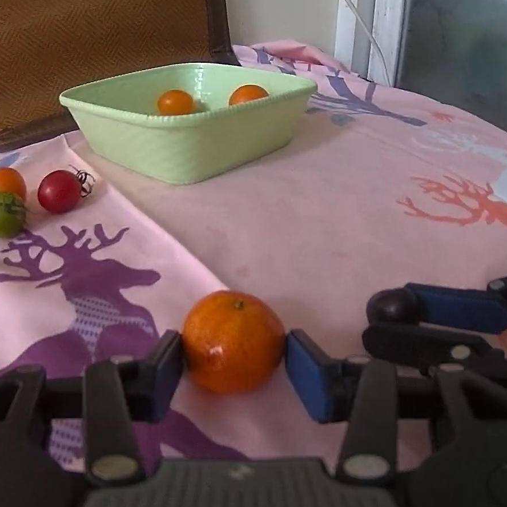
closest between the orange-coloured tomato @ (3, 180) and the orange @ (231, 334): orange
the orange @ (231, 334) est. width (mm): 34
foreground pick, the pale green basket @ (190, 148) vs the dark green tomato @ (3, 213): dark green tomato
